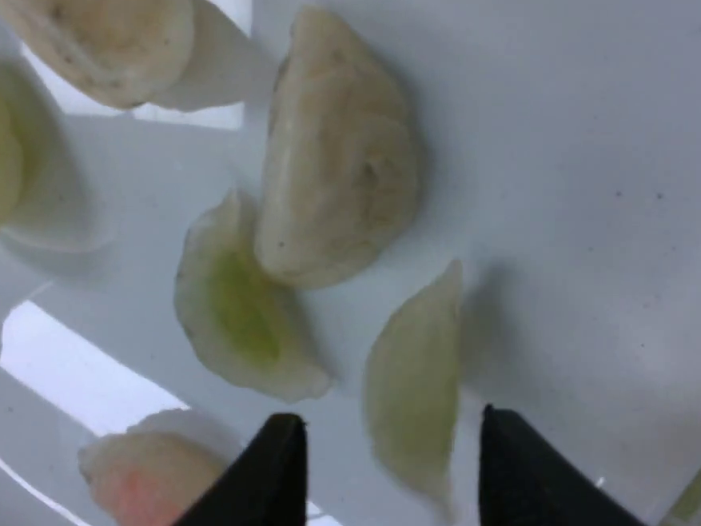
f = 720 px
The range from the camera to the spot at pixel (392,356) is 0.157 m.
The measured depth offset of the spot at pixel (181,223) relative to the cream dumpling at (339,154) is 0.025 m.
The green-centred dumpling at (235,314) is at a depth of 0.159 m.
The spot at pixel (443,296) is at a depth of 0.154 m.
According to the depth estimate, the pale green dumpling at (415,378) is 0.156 m from the camera.
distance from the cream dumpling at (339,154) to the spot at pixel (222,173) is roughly 0.033 m
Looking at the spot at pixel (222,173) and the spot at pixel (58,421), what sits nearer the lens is the spot at pixel (222,173).
